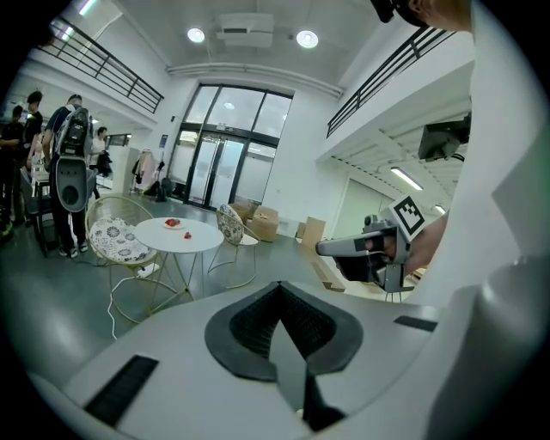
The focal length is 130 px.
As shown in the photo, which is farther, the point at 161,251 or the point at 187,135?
the point at 187,135

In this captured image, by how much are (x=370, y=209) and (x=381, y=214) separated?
4.765 metres

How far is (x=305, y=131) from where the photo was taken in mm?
3396

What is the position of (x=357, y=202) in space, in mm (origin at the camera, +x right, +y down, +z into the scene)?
(2659, -540, 3847)

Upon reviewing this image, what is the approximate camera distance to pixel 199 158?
3617mm

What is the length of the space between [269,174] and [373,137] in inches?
111.45

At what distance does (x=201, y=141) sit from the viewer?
351.8cm

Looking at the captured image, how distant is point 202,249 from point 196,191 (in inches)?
162.00

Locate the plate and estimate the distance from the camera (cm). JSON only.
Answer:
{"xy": [173, 225], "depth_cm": 63.7}

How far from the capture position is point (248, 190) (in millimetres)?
3928

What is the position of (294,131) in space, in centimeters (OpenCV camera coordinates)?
(51.6, -258.4, 341.6)

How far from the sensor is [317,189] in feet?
12.257

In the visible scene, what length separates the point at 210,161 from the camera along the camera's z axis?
144.05 inches

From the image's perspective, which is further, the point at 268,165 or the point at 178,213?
the point at 268,165

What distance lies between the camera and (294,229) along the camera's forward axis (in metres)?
3.796

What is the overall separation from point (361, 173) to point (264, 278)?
4.257 metres

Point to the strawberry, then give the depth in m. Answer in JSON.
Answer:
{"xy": [188, 234], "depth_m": 0.578}

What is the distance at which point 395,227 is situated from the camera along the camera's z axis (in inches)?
6.34

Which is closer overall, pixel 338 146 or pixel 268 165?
pixel 338 146
